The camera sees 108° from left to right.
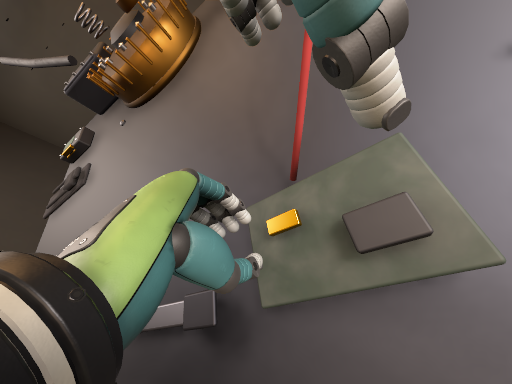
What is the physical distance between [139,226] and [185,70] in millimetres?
790

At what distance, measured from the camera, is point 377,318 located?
0.179 metres

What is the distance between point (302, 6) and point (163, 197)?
92 mm

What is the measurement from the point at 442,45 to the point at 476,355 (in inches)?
13.43

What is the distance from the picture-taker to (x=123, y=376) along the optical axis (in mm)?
305

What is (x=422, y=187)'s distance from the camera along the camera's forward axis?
0.176 meters

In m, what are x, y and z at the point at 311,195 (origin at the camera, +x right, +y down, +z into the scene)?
(0.071, 0.004, 0.239)

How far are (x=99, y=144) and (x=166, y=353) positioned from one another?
98.3cm

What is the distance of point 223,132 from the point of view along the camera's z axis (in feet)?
1.379

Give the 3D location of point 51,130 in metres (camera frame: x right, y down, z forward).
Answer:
(-1.981, -0.596, 1.820)

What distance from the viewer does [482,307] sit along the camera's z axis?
5.92 inches

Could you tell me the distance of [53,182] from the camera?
176.7 centimetres

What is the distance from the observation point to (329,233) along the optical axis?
211 mm

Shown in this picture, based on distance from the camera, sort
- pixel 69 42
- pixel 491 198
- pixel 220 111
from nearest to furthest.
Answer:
pixel 491 198 < pixel 220 111 < pixel 69 42

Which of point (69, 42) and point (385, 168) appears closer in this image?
point (385, 168)

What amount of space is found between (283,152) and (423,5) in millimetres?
300

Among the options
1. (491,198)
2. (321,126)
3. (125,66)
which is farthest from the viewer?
(125,66)

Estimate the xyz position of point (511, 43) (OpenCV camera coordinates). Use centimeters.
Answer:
(28.3, -16.4, 20.8)

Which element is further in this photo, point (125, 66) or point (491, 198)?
point (125, 66)

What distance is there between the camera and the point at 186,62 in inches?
28.10

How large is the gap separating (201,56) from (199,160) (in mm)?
471

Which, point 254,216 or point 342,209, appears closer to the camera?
point 342,209

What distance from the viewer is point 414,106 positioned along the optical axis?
23.5cm
